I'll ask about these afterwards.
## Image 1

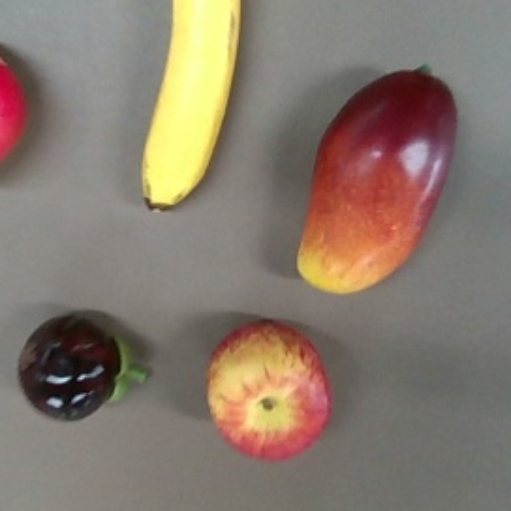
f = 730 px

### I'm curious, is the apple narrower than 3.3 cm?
no

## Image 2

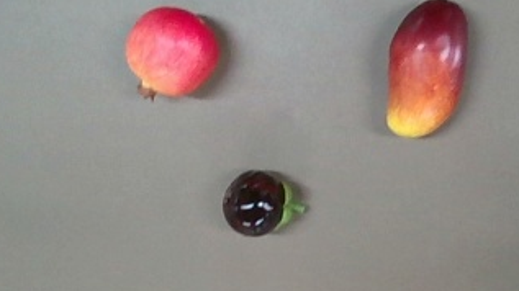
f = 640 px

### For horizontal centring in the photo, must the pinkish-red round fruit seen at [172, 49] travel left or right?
right

